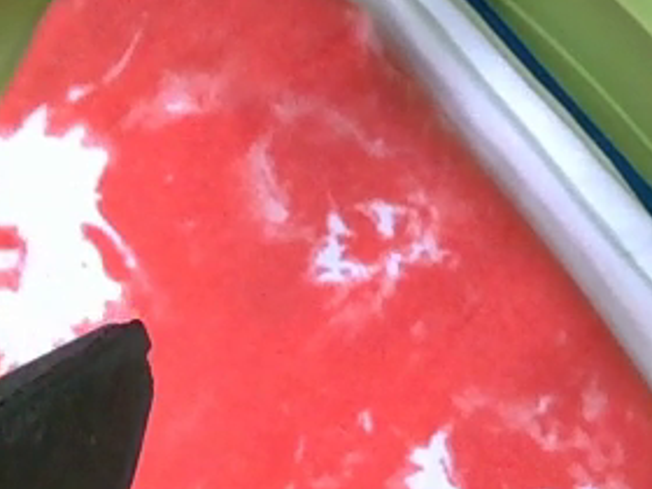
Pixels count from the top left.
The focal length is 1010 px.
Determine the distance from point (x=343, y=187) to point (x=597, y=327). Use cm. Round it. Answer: Roughly 8 centimeters.
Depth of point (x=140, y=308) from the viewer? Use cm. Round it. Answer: About 29 centimeters from the camera.
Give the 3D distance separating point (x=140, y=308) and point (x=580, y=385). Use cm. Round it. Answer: My estimate is 12 centimeters.
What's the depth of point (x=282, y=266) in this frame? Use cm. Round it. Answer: That's 28 centimeters.
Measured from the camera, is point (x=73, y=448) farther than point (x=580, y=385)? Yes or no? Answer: No
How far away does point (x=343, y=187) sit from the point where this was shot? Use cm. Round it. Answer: That's 27 centimeters.
